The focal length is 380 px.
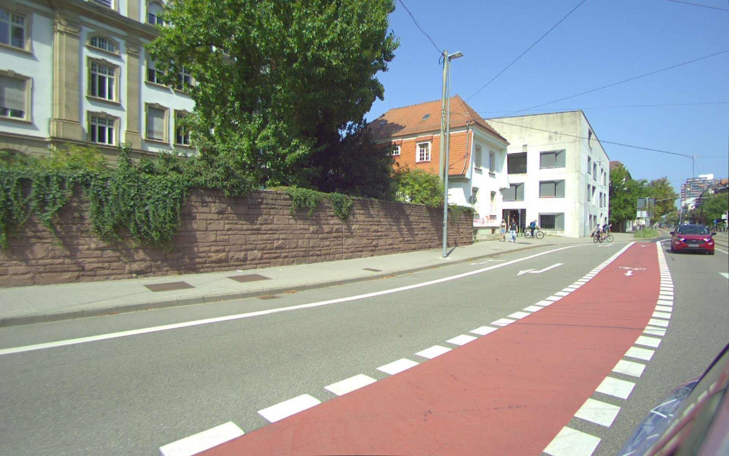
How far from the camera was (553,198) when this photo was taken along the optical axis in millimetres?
43025

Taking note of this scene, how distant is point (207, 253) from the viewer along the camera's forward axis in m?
10.6

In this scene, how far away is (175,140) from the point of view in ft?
102

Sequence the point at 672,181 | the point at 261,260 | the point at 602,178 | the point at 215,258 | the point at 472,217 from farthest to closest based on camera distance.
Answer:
the point at 672,181, the point at 602,178, the point at 472,217, the point at 261,260, the point at 215,258

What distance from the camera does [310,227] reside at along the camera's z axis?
43.3 ft

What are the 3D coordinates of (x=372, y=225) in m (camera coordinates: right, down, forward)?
(0.56, 0.07, 16.06)

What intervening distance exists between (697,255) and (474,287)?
16546 mm

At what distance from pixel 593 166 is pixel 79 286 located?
2121 inches

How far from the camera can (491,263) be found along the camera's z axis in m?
14.6

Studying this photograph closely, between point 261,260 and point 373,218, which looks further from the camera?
point 373,218

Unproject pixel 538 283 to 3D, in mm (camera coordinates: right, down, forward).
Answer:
(4736, 1512, 9950)

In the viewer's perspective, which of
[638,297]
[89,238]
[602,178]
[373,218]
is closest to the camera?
[638,297]

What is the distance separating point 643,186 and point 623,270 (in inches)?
2786

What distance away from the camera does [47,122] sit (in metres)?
25.1

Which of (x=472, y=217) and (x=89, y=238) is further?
(x=472, y=217)

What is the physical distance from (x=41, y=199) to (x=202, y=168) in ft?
11.9

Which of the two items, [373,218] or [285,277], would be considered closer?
[285,277]

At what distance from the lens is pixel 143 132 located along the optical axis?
2913 centimetres

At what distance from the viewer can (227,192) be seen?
10720mm

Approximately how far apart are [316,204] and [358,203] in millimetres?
2335

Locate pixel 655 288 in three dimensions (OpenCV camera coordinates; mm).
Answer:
(7160, 1500, 9136)

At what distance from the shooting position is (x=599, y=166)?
51946 millimetres

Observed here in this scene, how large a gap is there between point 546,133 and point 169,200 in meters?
43.9
